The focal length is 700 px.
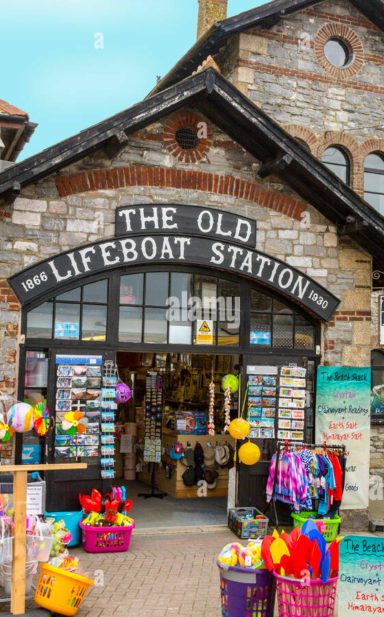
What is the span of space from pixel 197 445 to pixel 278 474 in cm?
283

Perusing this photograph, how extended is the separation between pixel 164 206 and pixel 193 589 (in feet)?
15.0

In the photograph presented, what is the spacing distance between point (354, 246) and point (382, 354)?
4.91m

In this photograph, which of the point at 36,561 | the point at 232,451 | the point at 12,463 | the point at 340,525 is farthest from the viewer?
the point at 232,451

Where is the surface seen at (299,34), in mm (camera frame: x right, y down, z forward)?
(2114, -5398, 14005)

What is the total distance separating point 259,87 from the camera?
44.1ft

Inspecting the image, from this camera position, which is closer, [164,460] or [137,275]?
[137,275]

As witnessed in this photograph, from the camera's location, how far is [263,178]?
9.50 metres

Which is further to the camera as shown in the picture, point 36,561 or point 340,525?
point 340,525

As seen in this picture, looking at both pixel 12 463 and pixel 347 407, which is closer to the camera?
pixel 12 463

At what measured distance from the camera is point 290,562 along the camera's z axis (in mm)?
5286

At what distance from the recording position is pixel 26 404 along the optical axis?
23.7 feet

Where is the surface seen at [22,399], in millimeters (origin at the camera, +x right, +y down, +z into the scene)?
(-2018, 1088, 8295)

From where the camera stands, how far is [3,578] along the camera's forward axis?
631 centimetres

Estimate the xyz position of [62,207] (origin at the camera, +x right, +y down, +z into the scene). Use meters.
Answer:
(-1.55, -1.21, 8.49)

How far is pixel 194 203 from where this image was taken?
9.12 metres

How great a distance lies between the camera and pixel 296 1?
13471 millimetres

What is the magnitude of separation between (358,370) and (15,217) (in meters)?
4.96

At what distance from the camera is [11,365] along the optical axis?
815cm

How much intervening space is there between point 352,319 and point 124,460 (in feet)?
19.0

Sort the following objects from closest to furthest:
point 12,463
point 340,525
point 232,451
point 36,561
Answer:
point 36,561
point 12,463
point 340,525
point 232,451

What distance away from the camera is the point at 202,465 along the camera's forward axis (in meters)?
11.6

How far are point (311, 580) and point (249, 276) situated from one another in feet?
15.7
